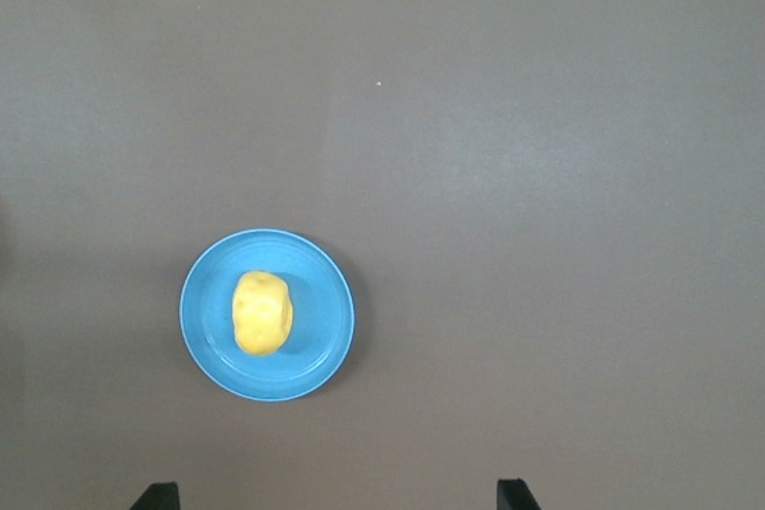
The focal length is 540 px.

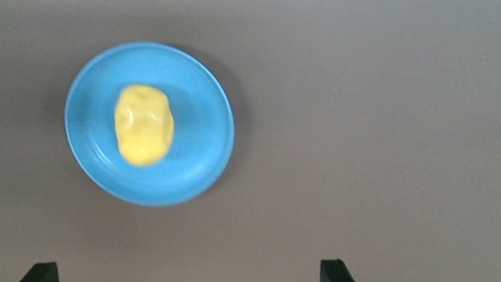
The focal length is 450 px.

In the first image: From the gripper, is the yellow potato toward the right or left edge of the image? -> left
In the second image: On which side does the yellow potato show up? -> left
